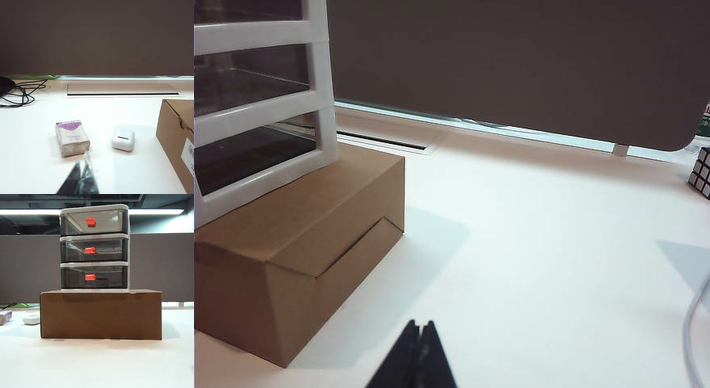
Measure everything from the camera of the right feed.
(1) Moving forward 0.3m along where it's aimed, does the hand stay short of the box seen at (x=291, y=251)? Write 1 for yes and 0 for no.
Solution: 0
(2) Please say if the box seen at (x=291, y=251) is on the left or right of the tool.
Solution: left
